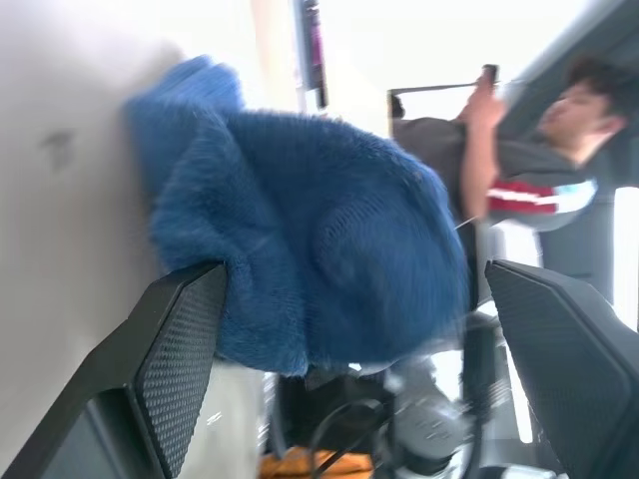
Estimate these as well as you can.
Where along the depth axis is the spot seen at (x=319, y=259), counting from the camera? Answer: Close to 4.3 inches.
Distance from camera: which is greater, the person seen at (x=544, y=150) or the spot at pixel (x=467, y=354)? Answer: I think the person seen at (x=544, y=150).
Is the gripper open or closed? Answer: It's open.
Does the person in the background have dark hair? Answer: Yes, dark hair.
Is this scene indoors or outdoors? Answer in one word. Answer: Indoors
